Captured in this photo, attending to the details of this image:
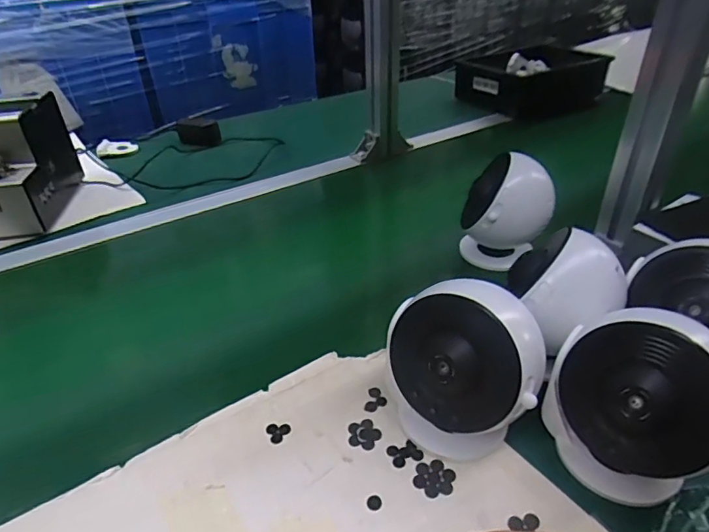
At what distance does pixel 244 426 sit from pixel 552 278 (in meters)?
0.270

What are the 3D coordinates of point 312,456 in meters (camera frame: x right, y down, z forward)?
(-0.032, 0.145, 0.380)

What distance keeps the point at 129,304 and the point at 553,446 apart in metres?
1.074

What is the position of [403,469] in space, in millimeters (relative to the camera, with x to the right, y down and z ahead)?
(36, 151, 370)

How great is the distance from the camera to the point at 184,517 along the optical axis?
1.119 feet

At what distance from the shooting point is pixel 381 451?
0.384 m

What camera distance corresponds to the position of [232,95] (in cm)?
118.8

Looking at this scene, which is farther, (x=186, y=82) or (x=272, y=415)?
(x=186, y=82)

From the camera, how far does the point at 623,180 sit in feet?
1.738

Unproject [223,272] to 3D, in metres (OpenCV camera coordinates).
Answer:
(-0.338, 0.016, 1.286)

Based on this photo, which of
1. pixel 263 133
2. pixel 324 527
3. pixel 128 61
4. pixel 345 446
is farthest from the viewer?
pixel 263 133

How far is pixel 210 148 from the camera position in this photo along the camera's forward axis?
95.2cm

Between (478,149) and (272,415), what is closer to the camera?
(272,415)

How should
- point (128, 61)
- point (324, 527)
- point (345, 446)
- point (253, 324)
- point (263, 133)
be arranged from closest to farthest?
1. point (324, 527)
2. point (345, 446)
3. point (128, 61)
4. point (263, 133)
5. point (253, 324)

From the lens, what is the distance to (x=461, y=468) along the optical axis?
0.369 meters

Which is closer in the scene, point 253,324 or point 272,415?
point 272,415

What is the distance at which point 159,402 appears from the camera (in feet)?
4.156

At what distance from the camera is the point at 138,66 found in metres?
1.046

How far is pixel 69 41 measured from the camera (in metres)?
0.950

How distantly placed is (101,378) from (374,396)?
1007 mm

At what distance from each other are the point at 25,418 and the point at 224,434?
1.056 metres

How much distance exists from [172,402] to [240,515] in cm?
103.2

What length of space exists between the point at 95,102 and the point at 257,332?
0.660 m
